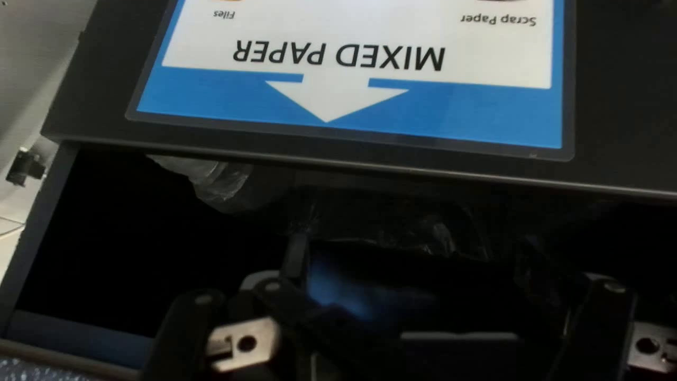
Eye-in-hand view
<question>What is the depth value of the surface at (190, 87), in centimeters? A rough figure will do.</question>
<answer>27 cm</answer>
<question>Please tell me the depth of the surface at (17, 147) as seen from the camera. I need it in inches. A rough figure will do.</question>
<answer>24 in</answer>
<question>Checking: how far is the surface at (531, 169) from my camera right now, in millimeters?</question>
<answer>221 mm</answer>
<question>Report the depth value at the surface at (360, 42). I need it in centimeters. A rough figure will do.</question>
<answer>26 cm</answer>
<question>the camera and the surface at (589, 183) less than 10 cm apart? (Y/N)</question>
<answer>N</answer>
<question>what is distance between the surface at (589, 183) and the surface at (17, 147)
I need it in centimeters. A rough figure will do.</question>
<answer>77 cm</answer>
